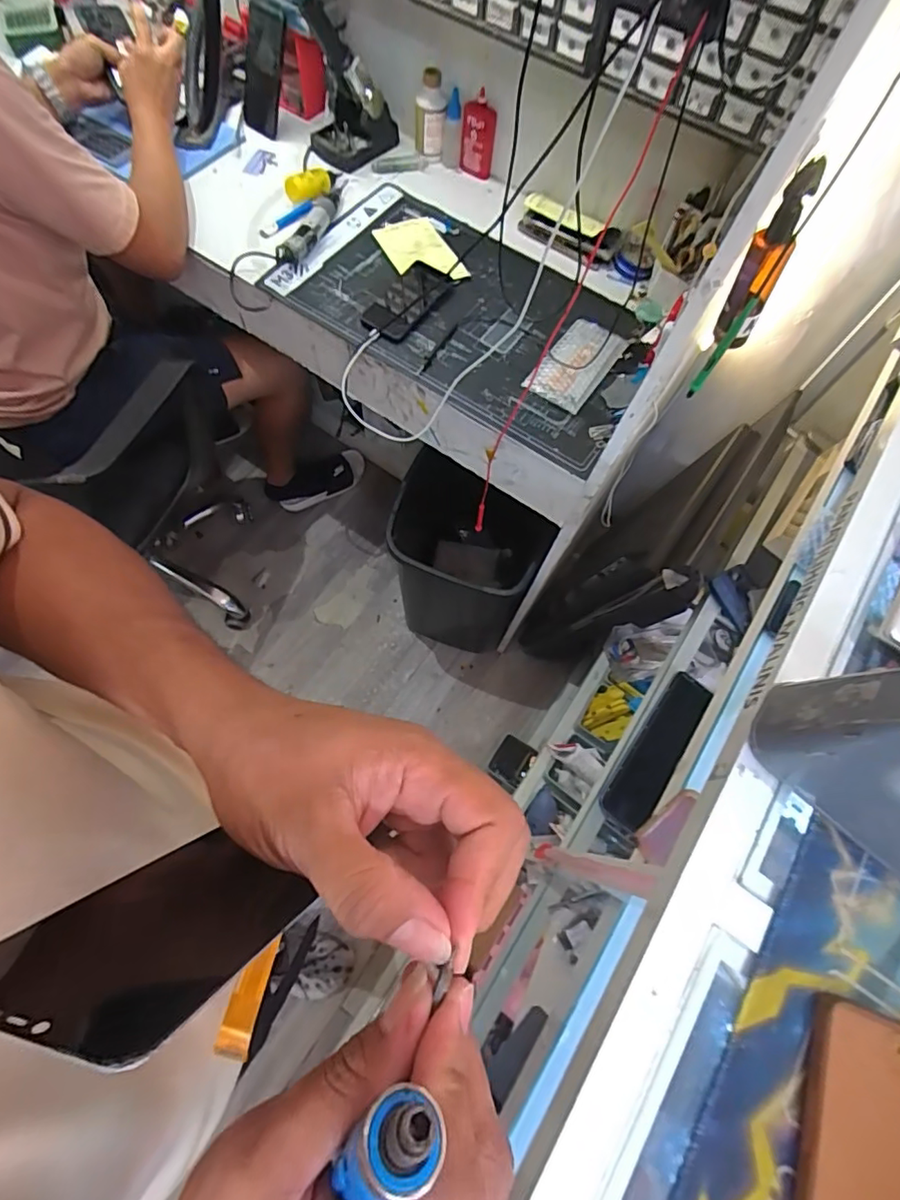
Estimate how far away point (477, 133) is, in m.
0.897
